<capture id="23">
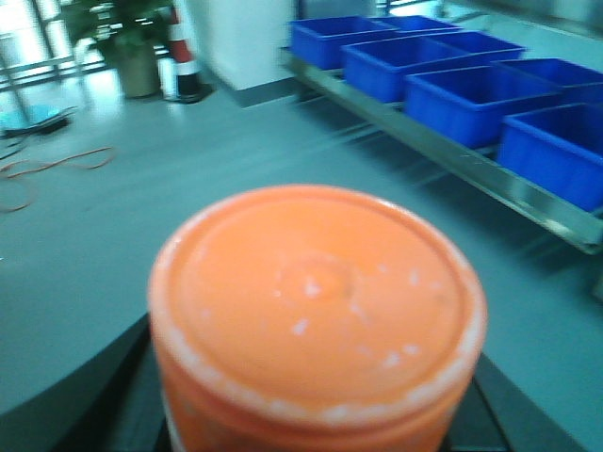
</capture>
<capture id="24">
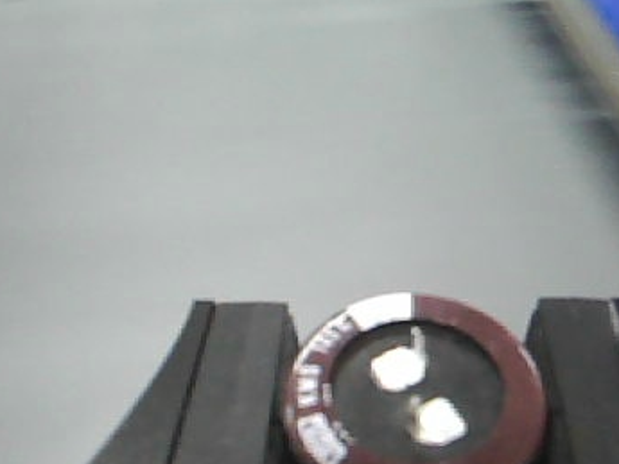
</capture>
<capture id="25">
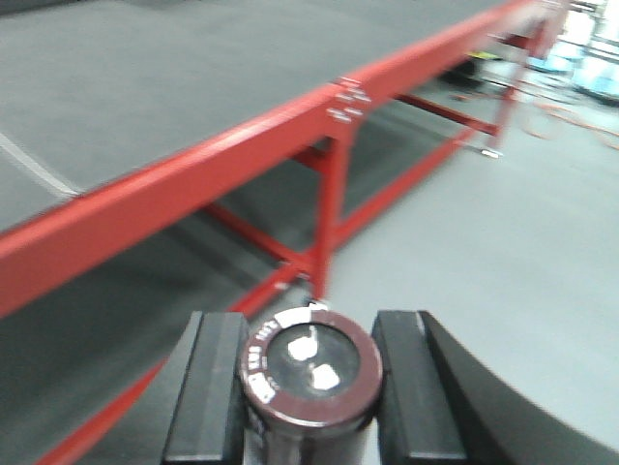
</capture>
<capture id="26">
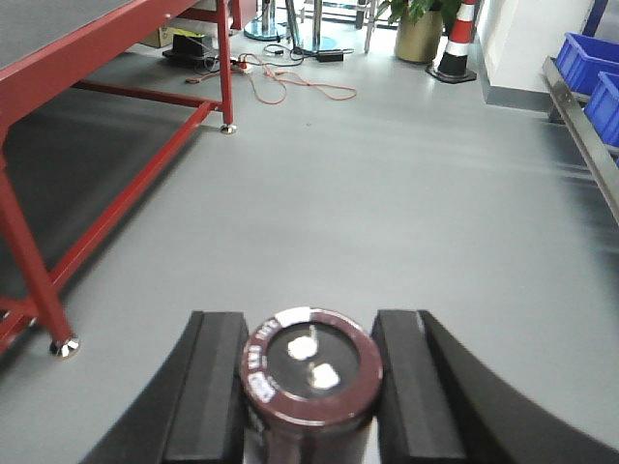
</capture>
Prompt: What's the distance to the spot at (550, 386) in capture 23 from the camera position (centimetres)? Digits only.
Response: 129

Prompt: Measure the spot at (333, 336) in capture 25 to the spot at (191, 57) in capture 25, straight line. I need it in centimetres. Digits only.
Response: 111

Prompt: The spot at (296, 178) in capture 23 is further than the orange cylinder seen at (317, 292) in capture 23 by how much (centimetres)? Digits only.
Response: 201

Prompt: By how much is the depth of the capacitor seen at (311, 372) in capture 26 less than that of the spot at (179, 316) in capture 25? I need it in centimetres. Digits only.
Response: 133

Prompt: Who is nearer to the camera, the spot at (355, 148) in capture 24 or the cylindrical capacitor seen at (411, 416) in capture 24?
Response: cylindrical capacitor seen at (411, 416) in capture 24

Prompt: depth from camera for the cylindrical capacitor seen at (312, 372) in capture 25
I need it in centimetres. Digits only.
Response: 10

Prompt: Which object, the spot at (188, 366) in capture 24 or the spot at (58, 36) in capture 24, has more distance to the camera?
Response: spot at (58, 36) in capture 24

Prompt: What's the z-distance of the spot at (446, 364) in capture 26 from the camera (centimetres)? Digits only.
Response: 10

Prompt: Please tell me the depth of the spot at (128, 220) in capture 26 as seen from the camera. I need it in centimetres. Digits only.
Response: 180

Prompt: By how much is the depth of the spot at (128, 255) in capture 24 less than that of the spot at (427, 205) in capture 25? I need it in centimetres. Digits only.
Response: 28

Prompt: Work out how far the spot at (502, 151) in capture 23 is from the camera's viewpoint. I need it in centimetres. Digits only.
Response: 148

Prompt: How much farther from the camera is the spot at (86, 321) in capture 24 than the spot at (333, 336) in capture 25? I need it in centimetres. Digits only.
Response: 143

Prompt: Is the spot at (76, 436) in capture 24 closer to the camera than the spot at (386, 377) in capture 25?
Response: No.

